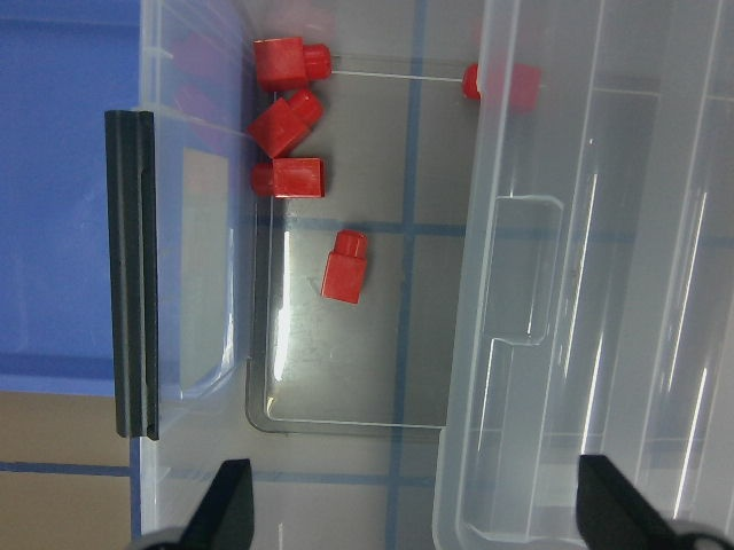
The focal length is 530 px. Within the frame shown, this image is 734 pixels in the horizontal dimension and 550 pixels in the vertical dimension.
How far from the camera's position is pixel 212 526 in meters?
0.112

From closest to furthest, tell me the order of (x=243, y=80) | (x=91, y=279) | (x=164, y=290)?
(x=164, y=290) < (x=243, y=80) < (x=91, y=279)

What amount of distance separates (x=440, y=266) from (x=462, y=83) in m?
0.155

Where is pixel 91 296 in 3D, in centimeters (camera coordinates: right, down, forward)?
(-24.4, 1.7, 46.5)

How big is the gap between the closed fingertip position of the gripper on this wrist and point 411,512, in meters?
0.379

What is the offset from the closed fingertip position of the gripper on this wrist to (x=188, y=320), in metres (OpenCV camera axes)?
(-0.126, -0.030, 0.173)

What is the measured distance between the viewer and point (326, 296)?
43.2 centimetres

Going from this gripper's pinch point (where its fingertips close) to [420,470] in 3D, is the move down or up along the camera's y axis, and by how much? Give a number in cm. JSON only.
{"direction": "down", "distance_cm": 12.2}

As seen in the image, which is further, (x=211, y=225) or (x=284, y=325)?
(x=284, y=325)

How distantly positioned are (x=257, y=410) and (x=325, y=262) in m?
0.149

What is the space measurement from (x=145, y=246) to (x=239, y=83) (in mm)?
183

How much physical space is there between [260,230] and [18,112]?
0.222 metres

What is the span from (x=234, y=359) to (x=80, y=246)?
16.8cm

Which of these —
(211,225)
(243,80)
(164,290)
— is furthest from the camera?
(243,80)

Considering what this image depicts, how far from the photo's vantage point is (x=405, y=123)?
44.8cm

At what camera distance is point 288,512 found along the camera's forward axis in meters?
0.499

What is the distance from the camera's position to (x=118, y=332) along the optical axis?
0.287m

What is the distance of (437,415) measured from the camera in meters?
0.486

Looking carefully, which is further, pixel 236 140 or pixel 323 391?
pixel 323 391

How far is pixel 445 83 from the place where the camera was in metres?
0.444

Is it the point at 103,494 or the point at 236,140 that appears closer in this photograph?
the point at 236,140

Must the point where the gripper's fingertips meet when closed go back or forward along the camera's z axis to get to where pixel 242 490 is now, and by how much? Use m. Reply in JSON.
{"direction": "back", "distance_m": 0.026}

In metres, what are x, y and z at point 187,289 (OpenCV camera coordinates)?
(-0.113, 0.007, 0.328)

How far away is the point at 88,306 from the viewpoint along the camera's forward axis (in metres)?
0.466

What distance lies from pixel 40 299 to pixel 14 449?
0.146 metres

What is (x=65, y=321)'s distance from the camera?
46.8 centimetres

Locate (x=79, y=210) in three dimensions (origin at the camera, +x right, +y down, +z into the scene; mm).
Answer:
(-248, -57, 454)
